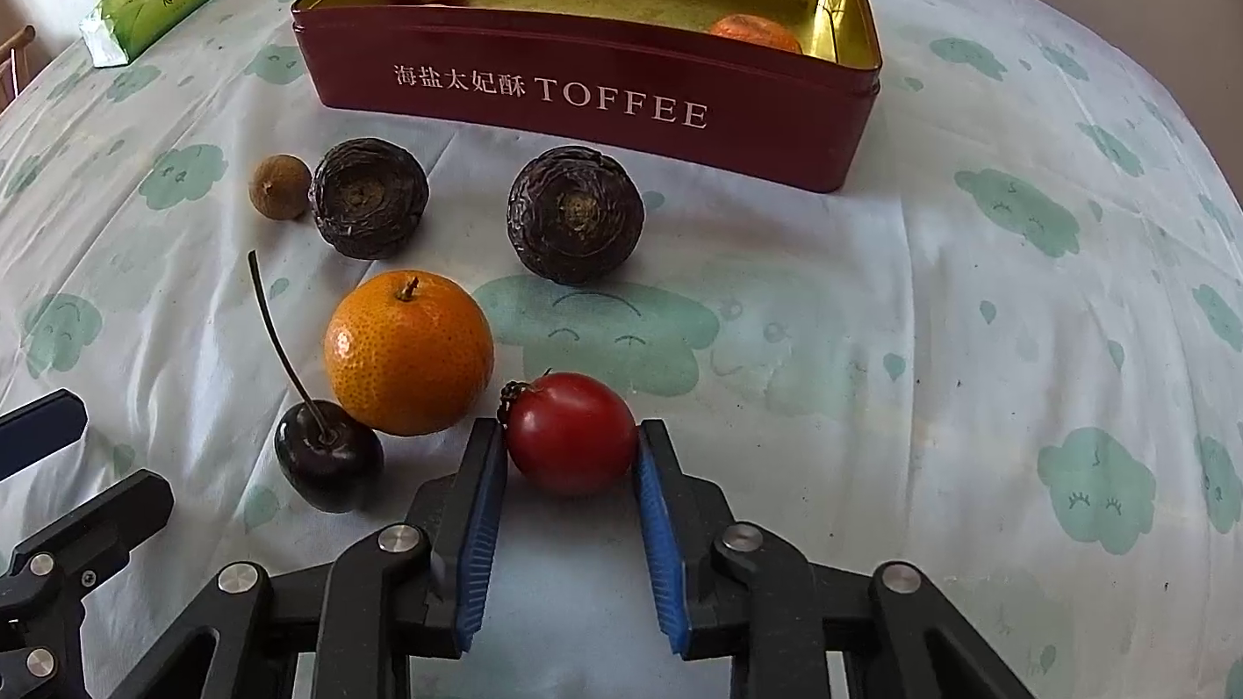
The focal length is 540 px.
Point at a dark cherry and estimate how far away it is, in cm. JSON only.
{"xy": [334, 472], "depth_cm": 10.8}
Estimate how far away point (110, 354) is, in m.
0.150
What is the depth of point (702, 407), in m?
0.134
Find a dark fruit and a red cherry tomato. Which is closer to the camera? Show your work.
Dark fruit: at (572, 207), depth: about 14.5 cm
Red cherry tomato: at (572, 437), depth: about 10.7 cm
Depths: 10.7 < 14.5
Closer: red cherry tomato
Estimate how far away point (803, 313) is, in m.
0.148
